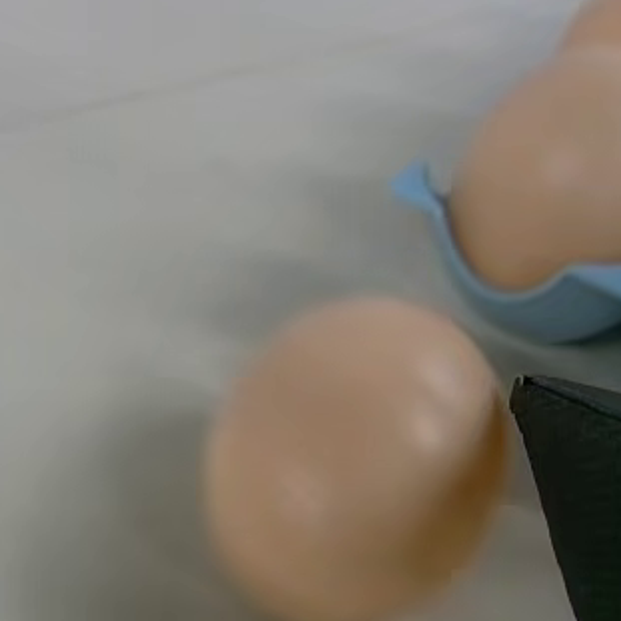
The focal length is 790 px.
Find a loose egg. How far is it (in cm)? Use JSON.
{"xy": [358, 460], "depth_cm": 9.6}
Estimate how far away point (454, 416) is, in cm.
9.6
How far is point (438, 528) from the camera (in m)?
0.095
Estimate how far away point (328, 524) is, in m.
0.096
